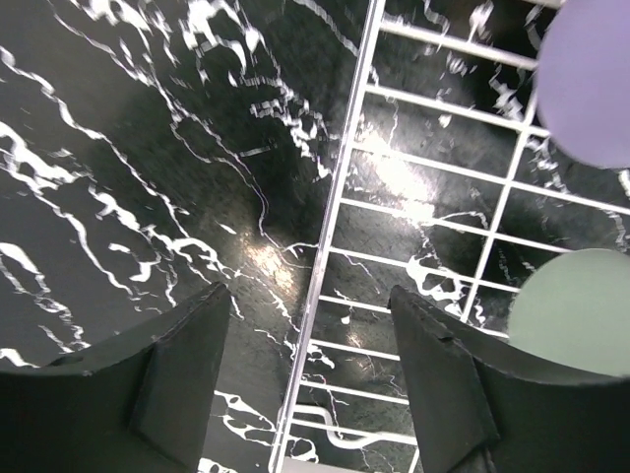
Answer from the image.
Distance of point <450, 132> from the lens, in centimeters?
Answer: It's roughly 22.4 centimeters from the lens.
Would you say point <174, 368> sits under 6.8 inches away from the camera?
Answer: Yes
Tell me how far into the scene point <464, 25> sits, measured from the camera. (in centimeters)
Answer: The depth is 20.9 centimeters.
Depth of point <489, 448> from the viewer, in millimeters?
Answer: Depth: 70 millimeters.
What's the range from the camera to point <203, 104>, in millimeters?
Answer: It's roughly 217 millimeters from the lens.
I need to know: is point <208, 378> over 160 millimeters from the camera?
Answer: No
